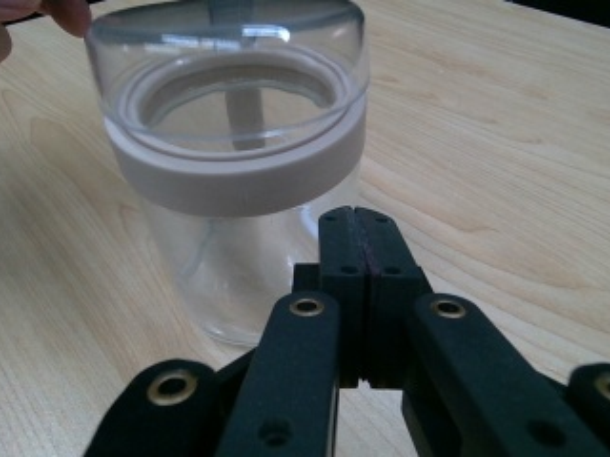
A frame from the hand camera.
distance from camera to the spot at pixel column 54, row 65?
35.2 cm

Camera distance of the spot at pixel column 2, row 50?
16.7 cm

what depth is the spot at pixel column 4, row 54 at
16.9 cm

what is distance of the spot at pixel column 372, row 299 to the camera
7.8 cm

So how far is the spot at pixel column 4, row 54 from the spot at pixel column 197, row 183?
12.8 cm

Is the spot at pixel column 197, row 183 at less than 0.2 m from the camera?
Yes

